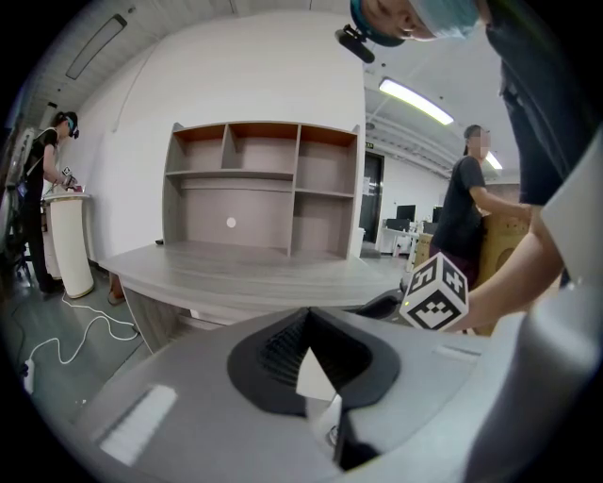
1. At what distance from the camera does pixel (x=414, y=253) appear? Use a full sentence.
From the viewpoint of this photo, pixel (x=414, y=253) is 2.44 m away.
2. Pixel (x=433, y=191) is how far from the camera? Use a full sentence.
Looking through the camera, pixel (x=433, y=191) is about 3.24 m away.
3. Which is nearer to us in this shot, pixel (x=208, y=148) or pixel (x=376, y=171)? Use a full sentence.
In this photo, of pixel (x=208, y=148) and pixel (x=376, y=171), the one closer to the camera is pixel (x=208, y=148).
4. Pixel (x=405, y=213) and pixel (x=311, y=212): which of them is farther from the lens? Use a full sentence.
Looking at pixel (x=405, y=213) and pixel (x=311, y=212), the one further back is pixel (x=405, y=213).
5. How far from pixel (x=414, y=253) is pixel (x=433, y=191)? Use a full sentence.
The direct distance between pixel (x=433, y=191) and pixel (x=414, y=253) works out to 2.52 m.
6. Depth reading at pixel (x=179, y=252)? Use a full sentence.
Pixel (x=179, y=252) is at a depth of 0.47 m.
